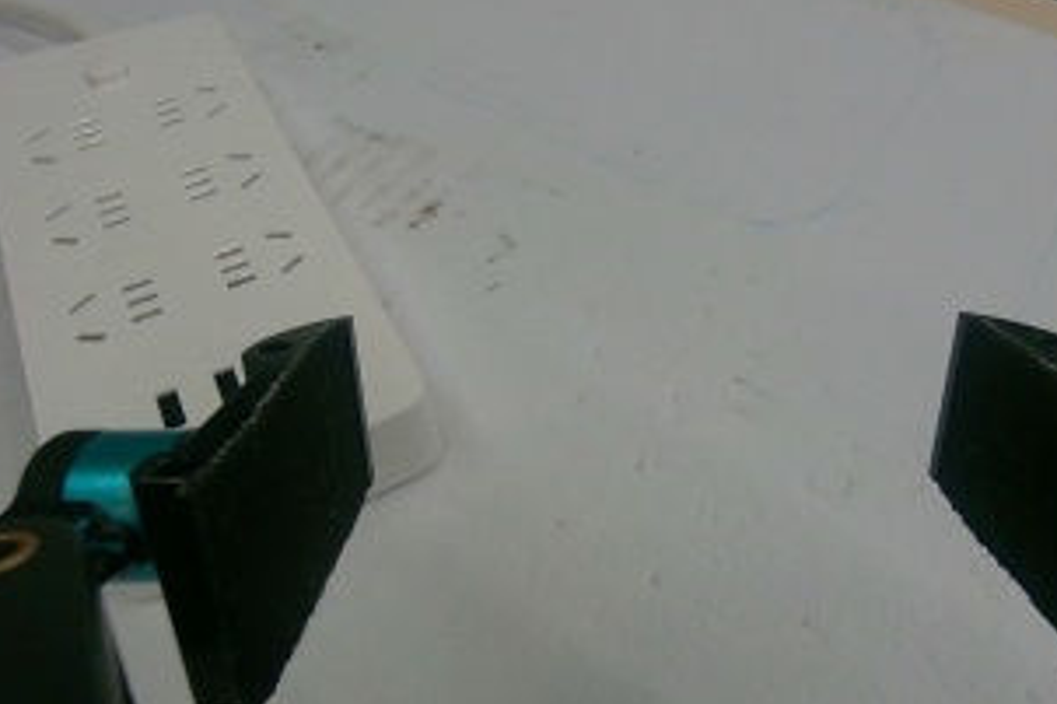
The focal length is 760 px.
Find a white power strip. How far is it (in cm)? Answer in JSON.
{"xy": [176, 253], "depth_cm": 21.5}
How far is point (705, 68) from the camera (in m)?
0.328
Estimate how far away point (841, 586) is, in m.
0.192
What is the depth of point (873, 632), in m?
0.185
